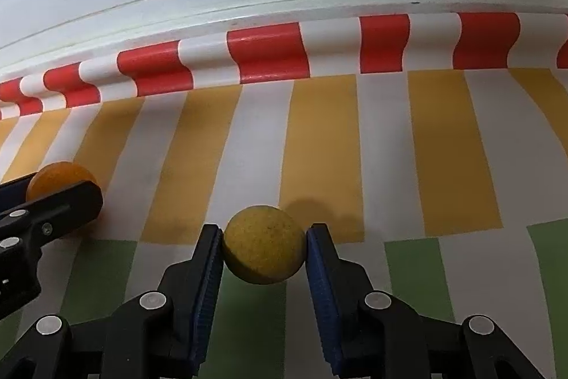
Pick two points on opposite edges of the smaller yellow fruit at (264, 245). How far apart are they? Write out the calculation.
Actual size ≈ 2.7 cm
Edges: (264, 205), (264, 285)
Size in pixels = 285 - 205 = 80 px
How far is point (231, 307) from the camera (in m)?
0.13
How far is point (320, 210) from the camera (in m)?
0.15
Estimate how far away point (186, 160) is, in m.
0.19
